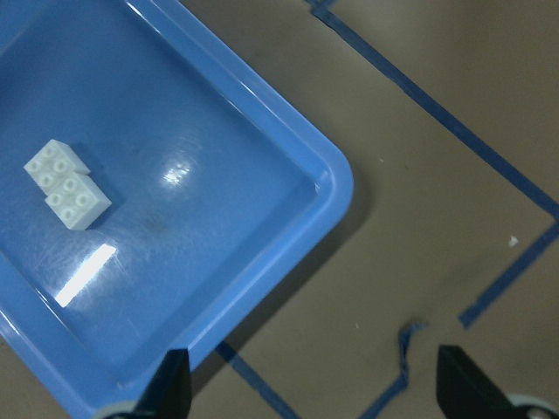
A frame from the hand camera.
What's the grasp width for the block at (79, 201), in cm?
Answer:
I'd say 3.7 cm.
